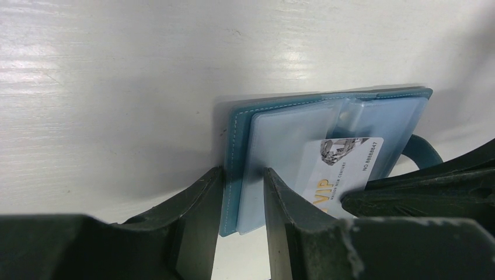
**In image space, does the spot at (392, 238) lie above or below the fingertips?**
below

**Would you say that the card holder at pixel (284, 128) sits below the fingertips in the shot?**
no

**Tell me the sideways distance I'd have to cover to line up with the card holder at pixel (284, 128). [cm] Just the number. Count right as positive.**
+2

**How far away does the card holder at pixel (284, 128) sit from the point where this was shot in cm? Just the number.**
14

